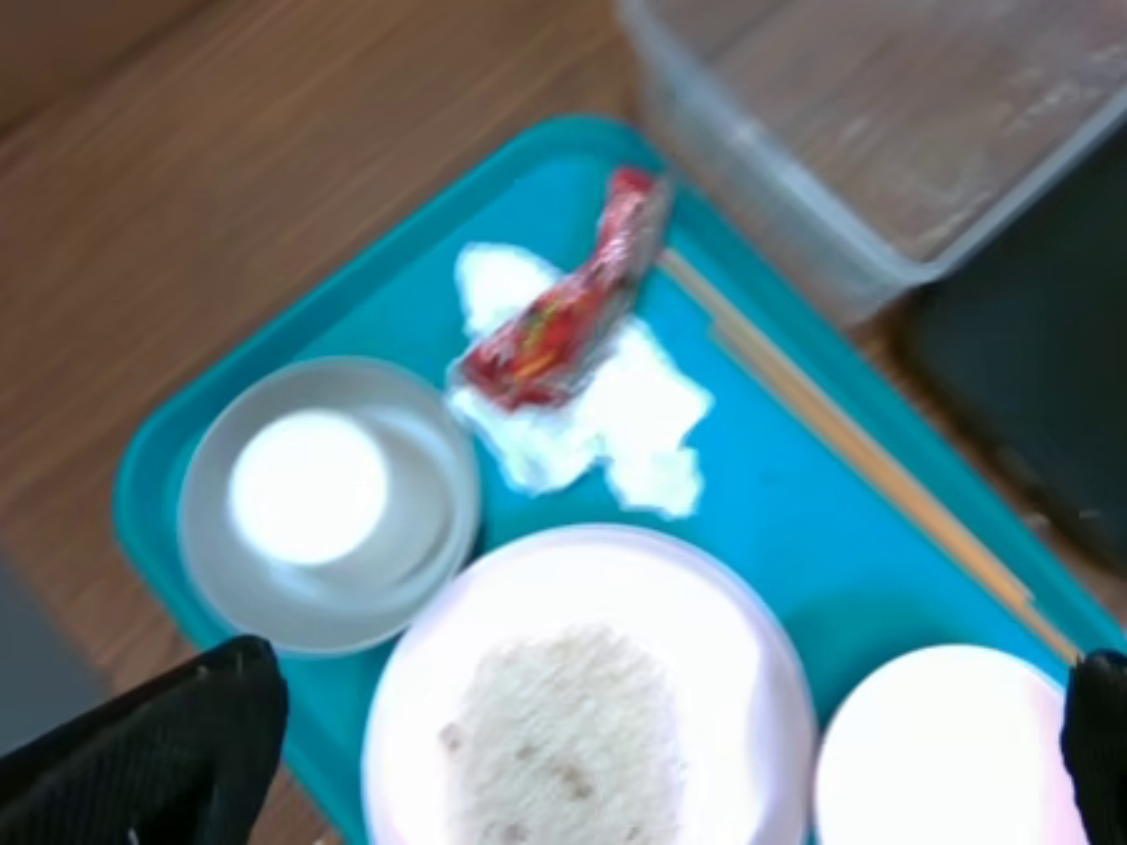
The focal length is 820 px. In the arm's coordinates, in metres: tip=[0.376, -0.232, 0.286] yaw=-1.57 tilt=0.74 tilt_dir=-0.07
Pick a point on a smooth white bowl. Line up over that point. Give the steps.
Smooth white bowl: pixel (621, 578)
Going straight down, the gripper lands at: (633, 641)
Offset right in the picture: about -0.006 m
Offset up in the picture: about 0.027 m
Picture right, in the arm's axes = (cos(yaw), sin(yaw)) = (cos(-1.57), sin(-1.57)) = (0.001, -1.000)
Picture up, in the arm's axes = (-sin(yaw), cos(yaw)) = (1.000, 0.001)
Move = offset right * picture right + offset up * picture up = -0.006 * (0.001, -1.000) + 0.027 * (1.000, 0.001) = (0.027, 0.006) m
New position = tip + move = (0.376, -0.232) + (0.027, 0.006) = (0.403, -0.226) m
Distance to move = sqrt(0.027^2 + 0.006^2) = 0.028 m
Lined up already (within 0.02 m)? 0.028 >= 0.02, so no
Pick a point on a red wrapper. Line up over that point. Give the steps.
Red wrapper: pixel (528, 367)
Going straight down, the gripper lands at: (633, 641)
Offset right in the picture: about -0.048 m
Offset up in the picture: about 0.114 m
Picture right, in the arm's axes = (cos(yaw), sin(yaw)) = (cos(-1.57), sin(-1.57)) = (0.001, -1.000)
Picture up, in the arm's axes = (-sin(yaw), cos(yaw)) = (1.000, 0.001)
Move = offset right * picture right + offset up * picture up = -0.048 * (0.001, -1.000) + 0.114 * (1.000, 0.001) = (0.114, 0.048) m
New position = tip + move = (0.376, -0.232) + (0.114, 0.048) = (0.490, -0.184) m
Distance to move = sqrt(0.114^2 + 0.048^2) = 0.124 m
Lined up already (within 0.02 m)? 0.124 >= 0.02, so no
